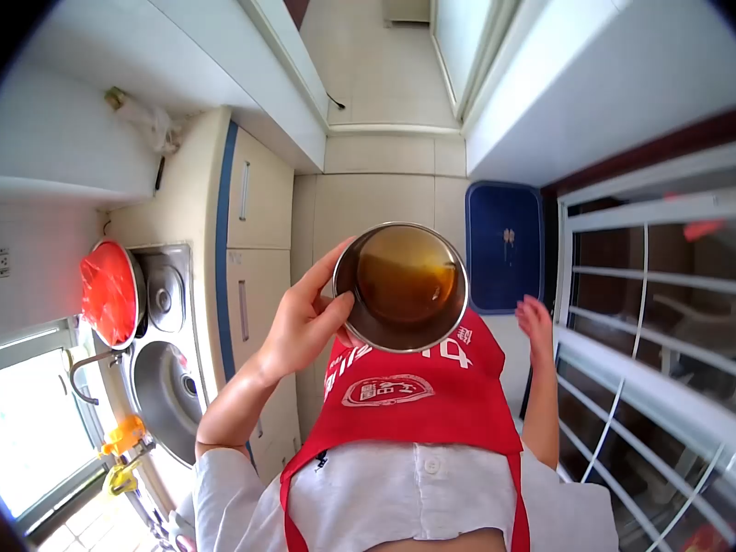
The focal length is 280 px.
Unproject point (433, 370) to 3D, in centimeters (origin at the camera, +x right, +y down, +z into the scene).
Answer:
(9.0, 13.1, 37.0)

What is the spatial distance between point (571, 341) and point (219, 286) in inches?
59.95

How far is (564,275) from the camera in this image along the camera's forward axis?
1.217 metres

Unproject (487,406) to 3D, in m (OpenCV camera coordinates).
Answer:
(0.120, 0.132, 0.246)

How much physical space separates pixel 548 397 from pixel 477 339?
0.606 ft

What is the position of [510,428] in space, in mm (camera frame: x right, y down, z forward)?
(129, 139, 208)

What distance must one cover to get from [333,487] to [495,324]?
1.266m

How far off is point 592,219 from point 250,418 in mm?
1737

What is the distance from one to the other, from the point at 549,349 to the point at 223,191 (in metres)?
0.866

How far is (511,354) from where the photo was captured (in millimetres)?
1152

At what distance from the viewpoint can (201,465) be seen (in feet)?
0.720

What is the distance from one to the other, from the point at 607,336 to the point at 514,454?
4.533ft

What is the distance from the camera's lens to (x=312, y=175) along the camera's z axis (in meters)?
1.357

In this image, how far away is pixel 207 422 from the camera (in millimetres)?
280

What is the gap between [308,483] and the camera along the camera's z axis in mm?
177

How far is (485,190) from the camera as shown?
130.8 centimetres

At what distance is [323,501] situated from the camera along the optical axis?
160mm

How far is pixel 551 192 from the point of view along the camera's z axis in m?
1.248

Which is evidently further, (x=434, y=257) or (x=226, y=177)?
(x=226, y=177)
